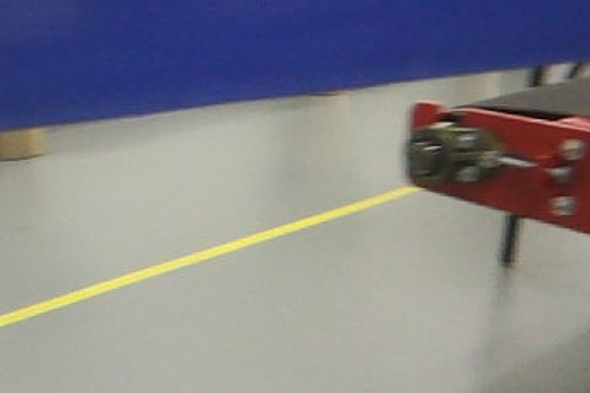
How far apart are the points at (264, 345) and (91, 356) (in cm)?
42.0
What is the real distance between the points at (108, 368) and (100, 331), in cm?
13.9
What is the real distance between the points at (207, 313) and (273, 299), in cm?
22.3
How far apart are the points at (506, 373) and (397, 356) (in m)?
0.245
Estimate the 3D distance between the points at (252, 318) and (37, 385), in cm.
60.0
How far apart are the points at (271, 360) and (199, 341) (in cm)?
18.8
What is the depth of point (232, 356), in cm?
193.2
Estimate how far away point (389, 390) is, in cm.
180.7
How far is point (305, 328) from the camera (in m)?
2.078
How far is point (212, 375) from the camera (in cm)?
189.7
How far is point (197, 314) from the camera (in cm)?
218.6
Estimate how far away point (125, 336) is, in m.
2.035
